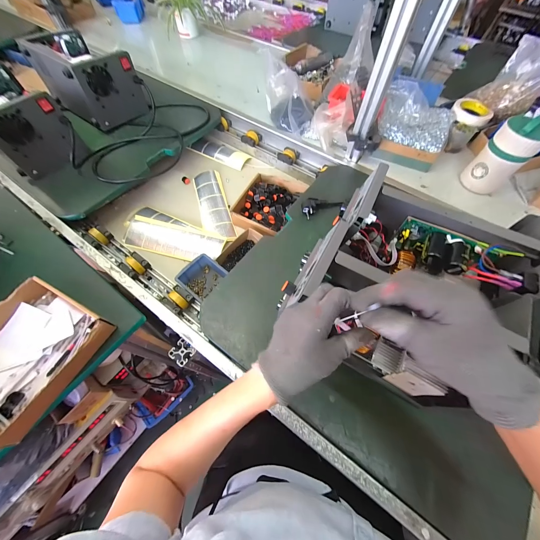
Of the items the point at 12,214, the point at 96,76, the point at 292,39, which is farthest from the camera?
the point at 292,39

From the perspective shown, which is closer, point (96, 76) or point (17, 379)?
point (17, 379)

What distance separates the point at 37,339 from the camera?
42.4 cm

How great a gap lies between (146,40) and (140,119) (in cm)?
91.3

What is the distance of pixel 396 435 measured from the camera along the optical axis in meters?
0.376

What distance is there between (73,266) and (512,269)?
2.800 ft

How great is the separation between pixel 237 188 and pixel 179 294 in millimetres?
411

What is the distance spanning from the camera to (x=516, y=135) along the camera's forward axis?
1.714 feet

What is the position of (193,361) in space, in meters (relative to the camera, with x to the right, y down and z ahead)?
(-0.157, 0.188, 0.482)

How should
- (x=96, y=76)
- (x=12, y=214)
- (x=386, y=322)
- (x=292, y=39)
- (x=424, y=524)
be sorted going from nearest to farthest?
(x=386, y=322) → (x=424, y=524) → (x=12, y=214) → (x=96, y=76) → (x=292, y=39)

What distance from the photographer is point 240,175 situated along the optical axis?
78.7 cm

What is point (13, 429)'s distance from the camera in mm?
343

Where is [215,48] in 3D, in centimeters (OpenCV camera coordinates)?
(-24.3, -98.5, 104.7)

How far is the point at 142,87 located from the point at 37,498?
45.28 inches

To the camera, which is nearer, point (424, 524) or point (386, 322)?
point (386, 322)

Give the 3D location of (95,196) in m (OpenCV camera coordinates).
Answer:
(-0.457, -0.193, 0.615)

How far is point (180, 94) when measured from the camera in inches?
33.31

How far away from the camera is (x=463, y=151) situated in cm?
71.6

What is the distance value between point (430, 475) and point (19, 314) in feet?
2.475

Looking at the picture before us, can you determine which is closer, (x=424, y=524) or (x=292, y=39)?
(x=424, y=524)

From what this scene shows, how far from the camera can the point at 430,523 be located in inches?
13.06

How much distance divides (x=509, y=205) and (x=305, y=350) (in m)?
0.763

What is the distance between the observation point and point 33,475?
20.73 inches
